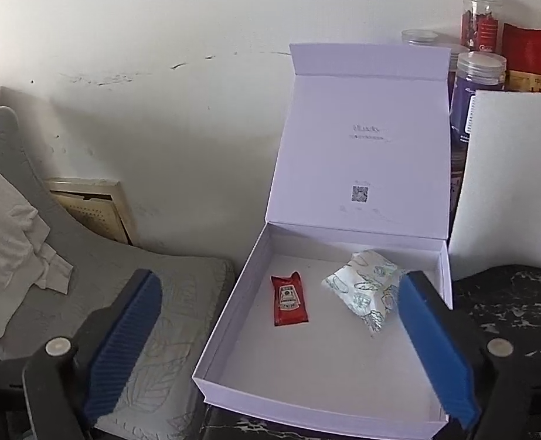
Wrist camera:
Q: Camera distance of the box at (322, 388)? Use inches. Use a full sentence.
A: From the lens, the box at (322, 388) is about 13.1 in away.
Q: How far back from the lens is the red sachet at (290, 300)? Use inches. Use a full sentence.
A: The picture puts the red sachet at (290, 300) at a depth of 16.2 in.
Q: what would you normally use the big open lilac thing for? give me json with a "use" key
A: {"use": "storing or packaging items"}
Q: Not the pixel distance, the real one: how far is the box at (322, 388) from the red sachet at (290, 300)? Use inches. Use a full sentence.
A: Measured in 3D, the distance from the box at (322, 388) to the red sachet at (290, 300) is 4.4 in.
Q: Please report the distance between the lens and the surface at (162, 266). Use inches. Use a full sentence.
A: From the viewpoint of this photo, the surface at (162, 266) is 34.6 in away.
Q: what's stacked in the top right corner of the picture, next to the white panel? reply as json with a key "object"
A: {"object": "jars with lids"}
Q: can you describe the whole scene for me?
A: an open lilac box sits in front of a scuffed white wall, with a small red packet and a crumpled pale wrapper with a printed pattern inside it. there's a grey cushioned seat on the left with some white cloth on it, and jars and a white panel on the right. two blue-padded gripper fingers reach in from the bottom corners.
